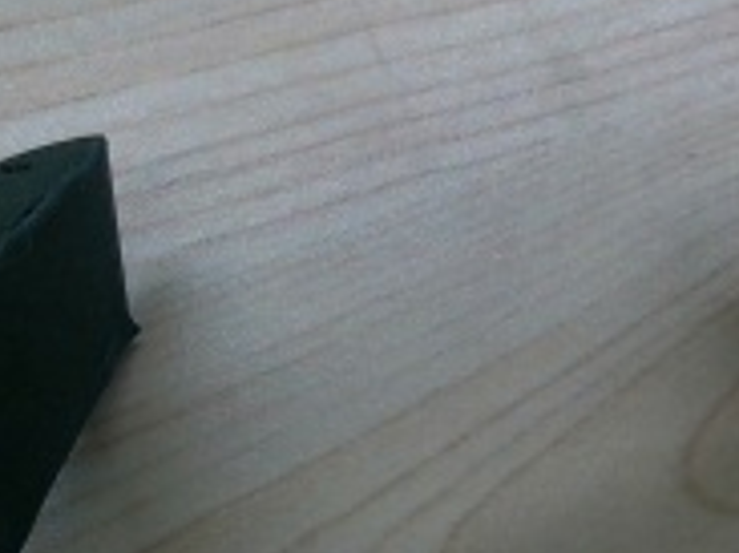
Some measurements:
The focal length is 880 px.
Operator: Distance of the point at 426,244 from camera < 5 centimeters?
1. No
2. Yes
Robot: 1
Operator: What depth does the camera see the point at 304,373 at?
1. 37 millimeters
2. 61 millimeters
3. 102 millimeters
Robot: 3
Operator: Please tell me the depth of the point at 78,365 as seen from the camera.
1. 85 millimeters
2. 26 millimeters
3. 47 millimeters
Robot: 1
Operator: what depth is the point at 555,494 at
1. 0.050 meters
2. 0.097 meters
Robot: 2
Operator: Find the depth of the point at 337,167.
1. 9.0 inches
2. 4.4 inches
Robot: 2
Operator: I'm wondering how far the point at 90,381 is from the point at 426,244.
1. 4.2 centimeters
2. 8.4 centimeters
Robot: 1
